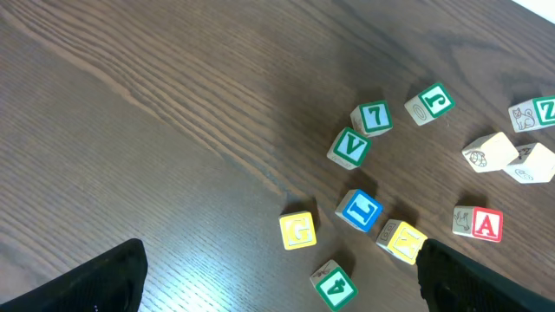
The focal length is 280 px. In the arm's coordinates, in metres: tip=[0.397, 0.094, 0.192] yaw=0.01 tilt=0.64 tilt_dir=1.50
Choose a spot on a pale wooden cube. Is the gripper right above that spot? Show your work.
Pale wooden cube: pixel (531, 169)
Spot straight below the gripper: (266, 222)
Error right in the image: about 0.265 m
Error up in the image: about 0.054 m
Image right, in the arm's axes = (cos(yaw), sin(yaw)) = (cos(0.01), sin(0.01)) = (1.000, 0.010)
Image up, in the arm's axes = (-sin(yaw), cos(yaw)) = (-0.010, 1.000)
Move = error right * image right + error up * image up = 0.265 * (1.000, 0.010) + 0.054 * (-0.010, 1.000) = (0.264, 0.057) m
Goal = tip + move = (0.397, 0.094) + (0.264, 0.057) = (0.661, 0.151) m
Length of the move = sqrt(0.264^2 + 0.057^2) = 0.270 m
Lined up (within 0.02 m)? 0.270 >= 0.02, so no
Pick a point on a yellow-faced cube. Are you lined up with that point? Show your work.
Yellow-faced cube: pixel (296, 222)
Spot straight below the gripper: (266, 222)
Error right in the image: about 0.027 m
Error up in the image: about 0.002 m
Image right, in the arm's axes = (cos(yaw), sin(yaw)) = (cos(0.01), sin(0.01)) = (1.000, 0.010)
Image up, in the arm's axes = (-sin(yaw), cos(yaw)) = (-0.010, 1.000)
Move = error right * image right + error up * image up = 0.027 * (1.000, 0.010) + 0.002 * (-0.010, 1.000) = (0.027, 0.002) m
Goal = tip + move = (0.397, 0.094) + (0.027, 0.002) = (0.424, 0.096) m
Length of the move = sqrt(0.027^2 + 0.002^2) = 0.027 m
Lined up (within 0.02 m)? 0.027 >= 0.02, so no
